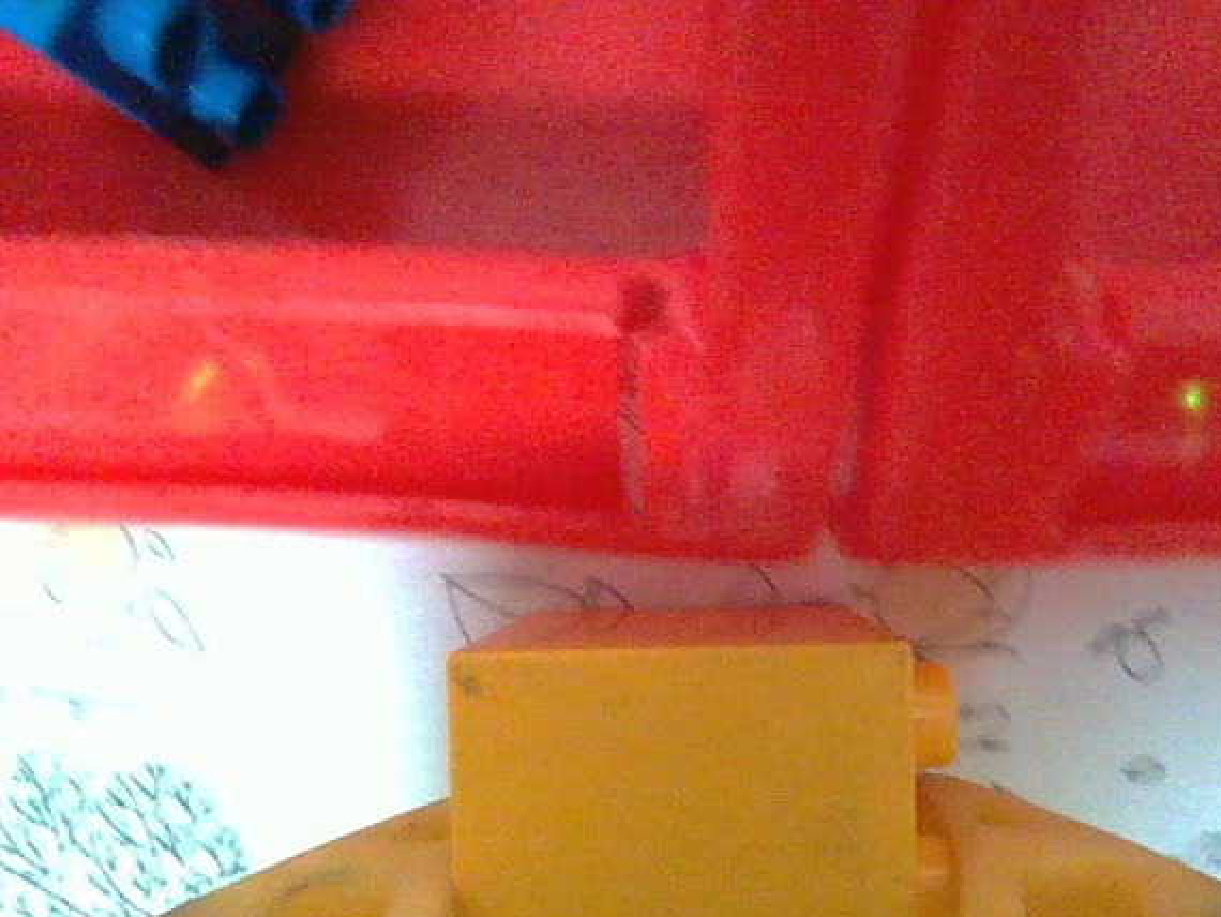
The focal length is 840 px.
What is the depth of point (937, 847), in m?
0.074
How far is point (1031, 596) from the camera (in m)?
0.099
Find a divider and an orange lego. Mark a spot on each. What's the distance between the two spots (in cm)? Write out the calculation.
Divider: at (866, 258), depth ≈ 4.7 cm
Orange lego: at (675, 793), depth ≈ 6.6 cm
Gap in the image plane ≈ 3.8 cm
Depth gap = 6.6 − 4.7 = 1.9 cm
Straight-line distance = √(gap in the image plane² + depth gap²) = √(3.8² + 1.9²) = 4.2 cm
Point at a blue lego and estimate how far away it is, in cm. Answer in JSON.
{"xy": [183, 65], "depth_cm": 8.0}
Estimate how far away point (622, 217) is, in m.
0.101
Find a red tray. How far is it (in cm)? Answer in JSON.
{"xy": [386, 365], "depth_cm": 6.0}
